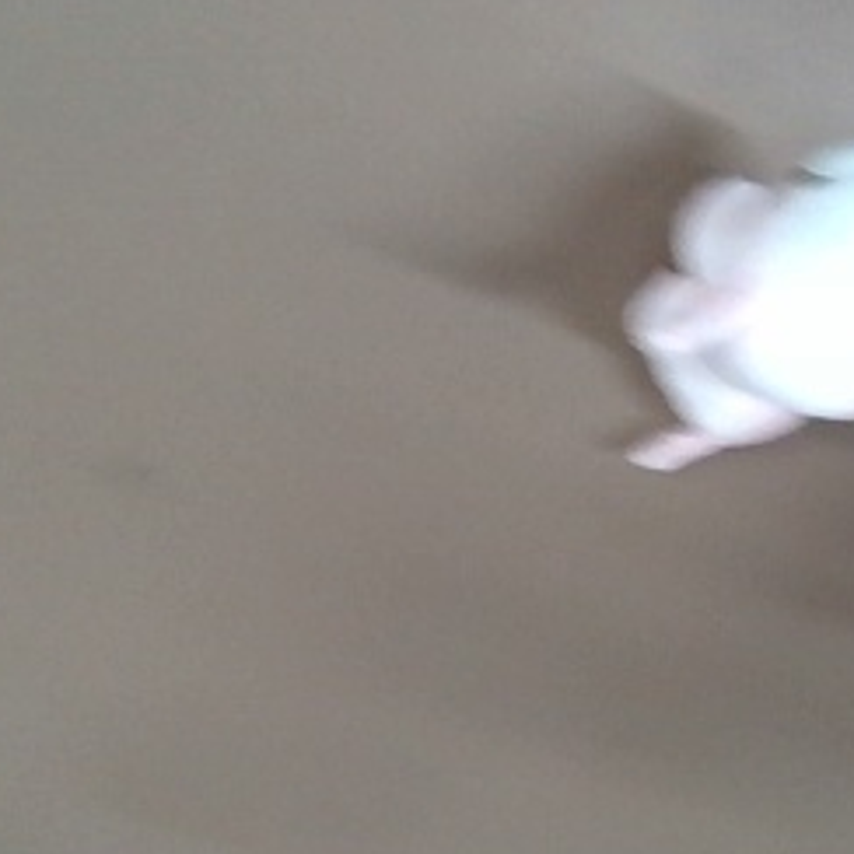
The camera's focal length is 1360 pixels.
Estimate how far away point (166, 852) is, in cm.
70.0
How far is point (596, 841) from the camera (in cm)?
75.1
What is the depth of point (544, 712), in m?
0.720
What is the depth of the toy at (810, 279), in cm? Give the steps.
True size ≈ 9.6 cm
Opposite edges: (790, 182), (841, 419)
Size in pixels = √((841 − 790)² + (419 − 182)²) = 242 px
Depth = focal length × true size / size in pixels = 1360 × 9.6 / 242 = 54.0 cm
